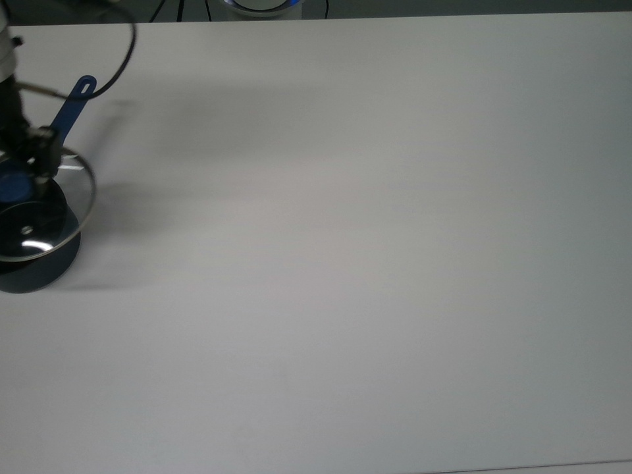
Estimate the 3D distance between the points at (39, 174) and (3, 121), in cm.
8.9
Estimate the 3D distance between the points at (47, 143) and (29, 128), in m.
0.027
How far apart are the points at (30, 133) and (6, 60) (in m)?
0.092
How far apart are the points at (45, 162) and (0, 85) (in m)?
0.100
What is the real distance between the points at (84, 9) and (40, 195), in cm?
25.9
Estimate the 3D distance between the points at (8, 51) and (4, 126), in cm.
9.3
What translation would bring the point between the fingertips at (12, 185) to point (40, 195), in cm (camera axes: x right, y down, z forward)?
3.6, 1.2, -0.5
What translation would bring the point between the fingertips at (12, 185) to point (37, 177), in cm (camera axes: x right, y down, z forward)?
4.4, -0.7, -3.2
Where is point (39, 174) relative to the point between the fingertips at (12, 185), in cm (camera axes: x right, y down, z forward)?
4.9, -1.0, -3.6
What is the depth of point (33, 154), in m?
0.673
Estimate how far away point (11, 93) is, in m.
0.592
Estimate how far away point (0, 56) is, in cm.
54.8
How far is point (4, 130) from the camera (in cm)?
62.2
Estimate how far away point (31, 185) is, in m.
0.687
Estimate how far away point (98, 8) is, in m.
0.547
